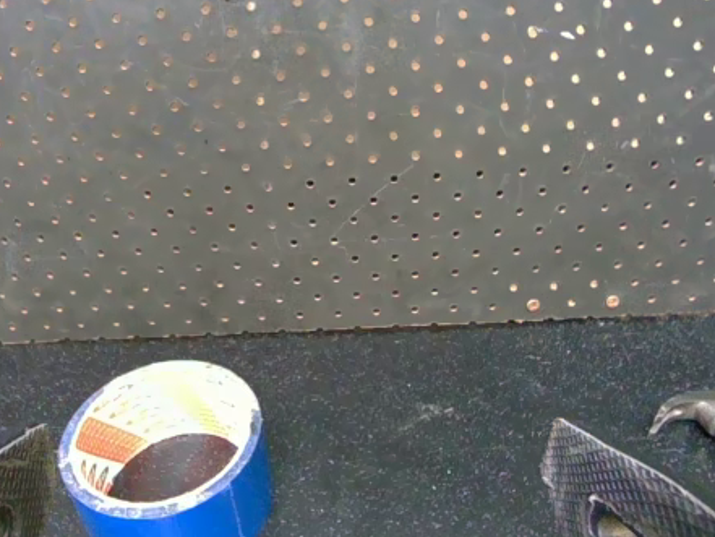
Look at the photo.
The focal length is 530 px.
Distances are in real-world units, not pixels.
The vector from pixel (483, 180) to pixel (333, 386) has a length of 16 cm.
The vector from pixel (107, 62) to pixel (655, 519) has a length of 33 cm.
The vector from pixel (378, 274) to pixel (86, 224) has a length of 20 cm.
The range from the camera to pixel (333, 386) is 33 cm.
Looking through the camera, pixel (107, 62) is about 30 cm away.
